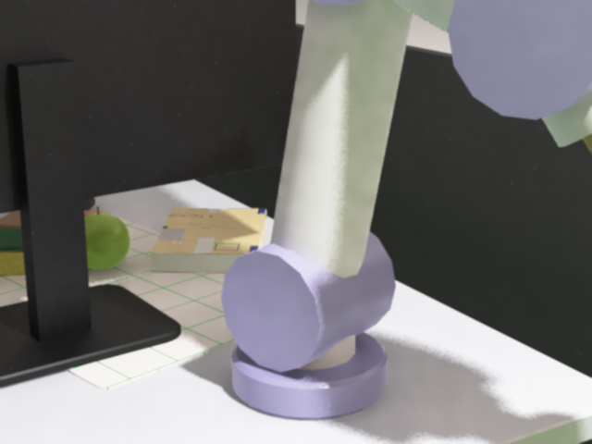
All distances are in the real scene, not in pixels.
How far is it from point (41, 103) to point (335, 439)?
0.41 metres

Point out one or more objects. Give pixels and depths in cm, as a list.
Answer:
- book (207, 239): 130.3 cm

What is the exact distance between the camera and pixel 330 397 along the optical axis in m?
0.91

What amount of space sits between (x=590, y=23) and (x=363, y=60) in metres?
0.22

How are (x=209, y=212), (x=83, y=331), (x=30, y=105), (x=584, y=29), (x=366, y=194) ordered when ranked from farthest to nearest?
(x=209, y=212) > (x=83, y=331) > (x=30, y=105) > (x=366, y=194) > (x=584, y=29)

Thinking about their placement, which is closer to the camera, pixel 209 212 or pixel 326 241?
pixel 326 241

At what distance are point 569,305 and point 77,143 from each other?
59.4 centimetres

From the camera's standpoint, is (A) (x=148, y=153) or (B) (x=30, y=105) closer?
(B) (x=30, y=105)

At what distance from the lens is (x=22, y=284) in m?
1.22

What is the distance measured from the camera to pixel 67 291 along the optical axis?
3.433ft

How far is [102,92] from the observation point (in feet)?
3.43

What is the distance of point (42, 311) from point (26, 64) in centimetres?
23.8

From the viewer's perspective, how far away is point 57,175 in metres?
1.01

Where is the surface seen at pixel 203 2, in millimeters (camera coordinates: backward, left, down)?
(-1086, 94, -224)

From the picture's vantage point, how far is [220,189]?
6.458ft

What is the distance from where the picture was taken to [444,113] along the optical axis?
1375 millimetres

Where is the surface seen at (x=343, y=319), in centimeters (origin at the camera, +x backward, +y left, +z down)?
(-90.6, -4.0, 8.3)

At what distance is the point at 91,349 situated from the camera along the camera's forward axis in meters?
1.03
